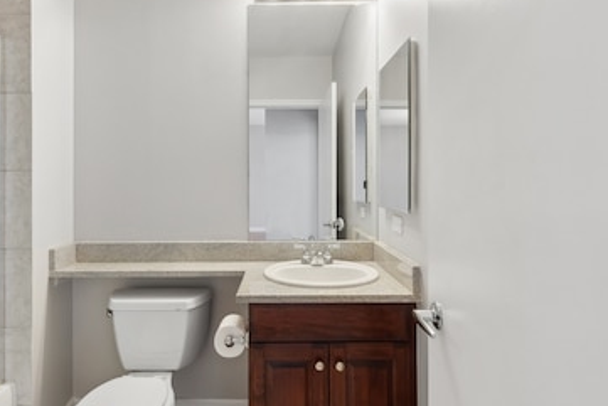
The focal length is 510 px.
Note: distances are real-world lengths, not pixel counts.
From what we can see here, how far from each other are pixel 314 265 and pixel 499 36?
1763mm

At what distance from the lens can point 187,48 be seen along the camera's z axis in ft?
8.37

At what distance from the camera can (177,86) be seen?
2.56 m

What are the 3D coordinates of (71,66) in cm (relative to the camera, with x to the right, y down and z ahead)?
(-119, -70, 249)

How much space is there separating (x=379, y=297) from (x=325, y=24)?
4.76 ft

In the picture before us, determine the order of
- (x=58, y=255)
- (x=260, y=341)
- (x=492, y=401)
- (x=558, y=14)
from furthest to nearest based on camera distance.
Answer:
(x=58, y=255), (x=260, y=341), (x=492, y=401), (x=558, y=14)

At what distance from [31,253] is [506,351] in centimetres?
202

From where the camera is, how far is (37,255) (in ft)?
7.20

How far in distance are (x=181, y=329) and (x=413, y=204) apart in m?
1.21

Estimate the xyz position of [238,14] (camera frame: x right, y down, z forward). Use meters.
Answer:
(-0.34, -0.98, 2.56)

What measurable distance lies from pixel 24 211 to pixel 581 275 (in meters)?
2.17

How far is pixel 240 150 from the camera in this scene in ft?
8.56

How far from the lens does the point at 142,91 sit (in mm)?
2547

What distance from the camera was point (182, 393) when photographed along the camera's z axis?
8.71 ft

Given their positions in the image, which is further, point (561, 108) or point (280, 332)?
point (280, 332)

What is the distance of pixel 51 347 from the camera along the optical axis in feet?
7.75

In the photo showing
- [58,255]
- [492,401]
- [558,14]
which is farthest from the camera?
[58,255]

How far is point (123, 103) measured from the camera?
254 cm

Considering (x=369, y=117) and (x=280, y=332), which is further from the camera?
(x=369, y=117)

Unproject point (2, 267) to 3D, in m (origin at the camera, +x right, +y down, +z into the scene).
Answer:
(-1.31, 0.27, 2.15)

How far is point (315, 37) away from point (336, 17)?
147 mm

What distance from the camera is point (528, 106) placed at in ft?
2.26
